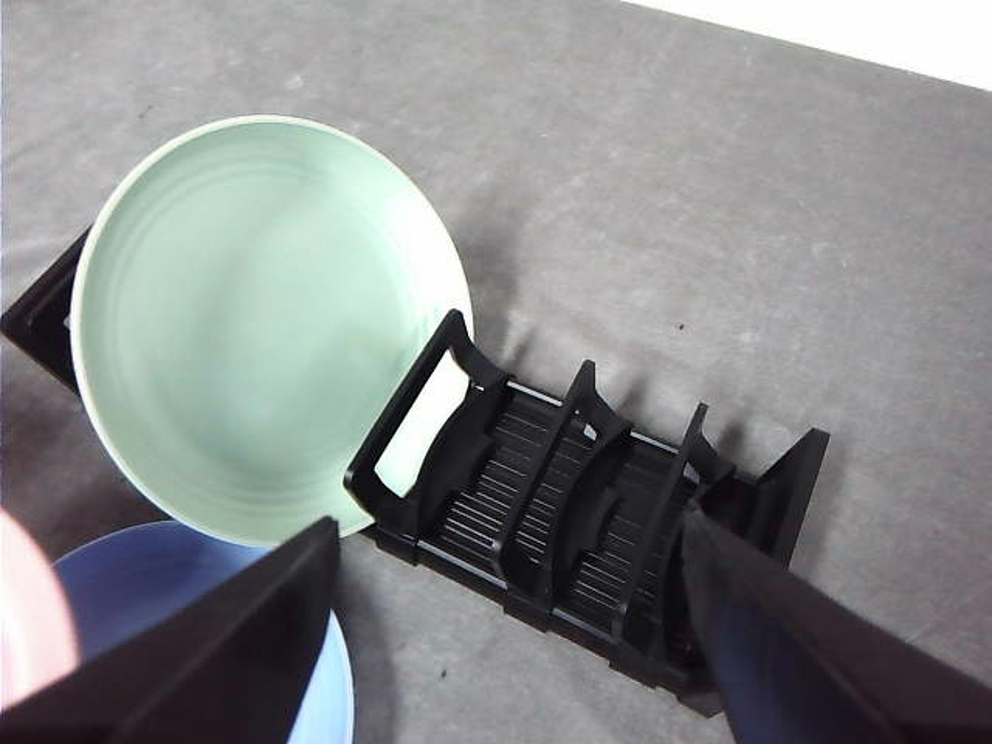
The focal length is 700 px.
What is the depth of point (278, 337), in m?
0.349
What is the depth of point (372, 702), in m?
0.337
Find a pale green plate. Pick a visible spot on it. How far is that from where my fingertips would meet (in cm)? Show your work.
Where the fingertips would meet: pixel (514, 537), depth: about 12.3 cm
Pale green plate: pixel (267, 278), depth: about 34.5 cm
Ahead = object depth - fingertip depth = 34.5 - 12.3 = 22.2 cm
Right of the fingertips: about -12.0 cm
Down from the fingertips: about -7.5 cm
Total distance = sqrt(ahead^2 + right^2 + down^2) = sqrt(22.2^2 + (-12.0)^2 + (-7.5)^2) = 26.3 cm
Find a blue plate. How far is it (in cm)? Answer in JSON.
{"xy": [129, 580], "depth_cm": 36.4}
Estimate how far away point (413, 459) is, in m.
0.374
